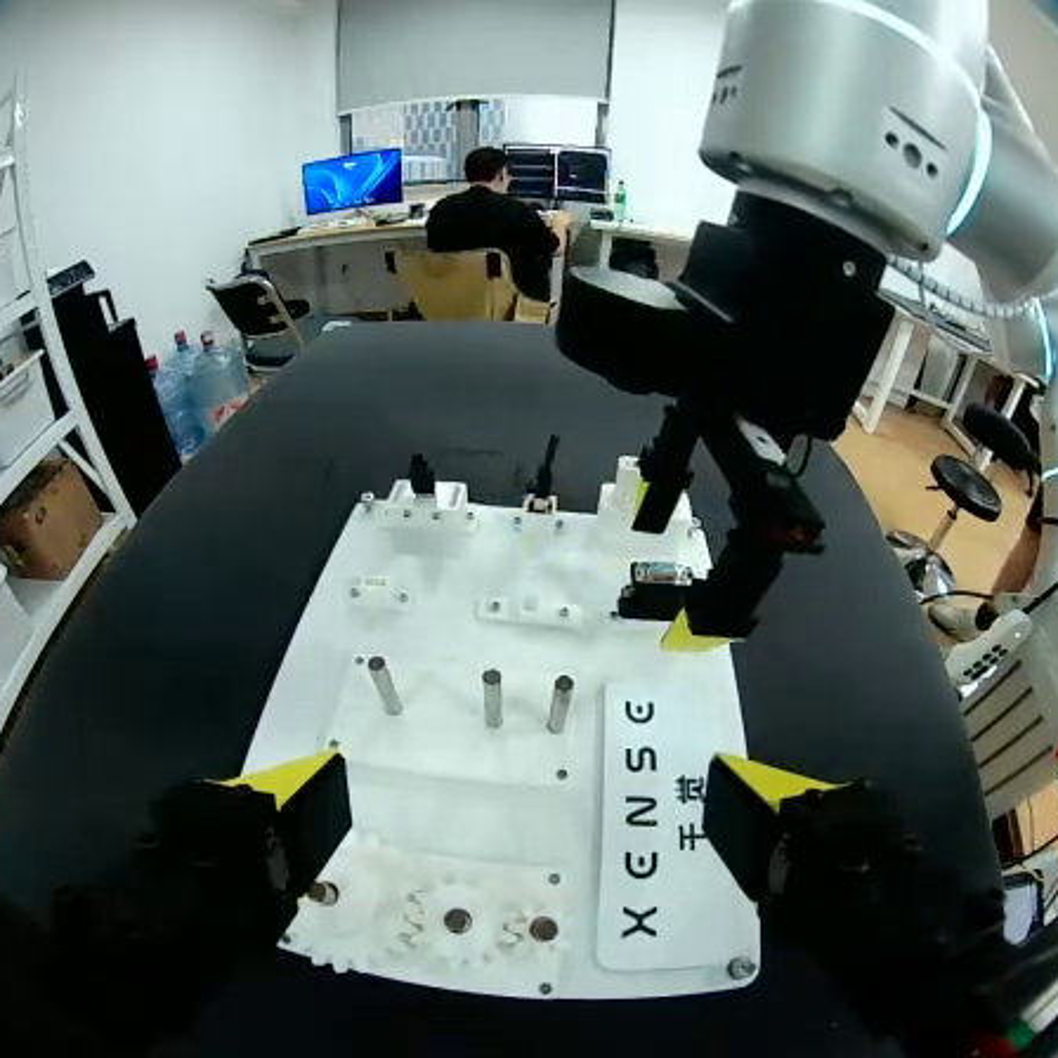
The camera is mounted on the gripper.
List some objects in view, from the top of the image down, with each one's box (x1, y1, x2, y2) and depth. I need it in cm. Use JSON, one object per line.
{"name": "computer monitor", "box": [555, 146, 609, 205], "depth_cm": 222.8}
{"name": "computer monitor", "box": [302, 149, 404, 215], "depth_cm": 212.0}
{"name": "office chair", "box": [205, 269, 309, 375], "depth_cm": 94.9}
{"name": "large water bottle", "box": [191, 331, 250, 435], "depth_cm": 161.5}
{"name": "large water bottle", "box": [146, 331, 205, 461], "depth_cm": 146.8}
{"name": "white assembly board", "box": [246, 458, 760, 999], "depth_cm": 22.1}
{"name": "metal peg", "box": [368, 657, 404, 716], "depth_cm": 20.9}
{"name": "metal peg", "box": [548, 675, 574, 734], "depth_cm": 20.8}
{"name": "white plastic gear", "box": [406, 879, 503, 968], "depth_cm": 16.0}

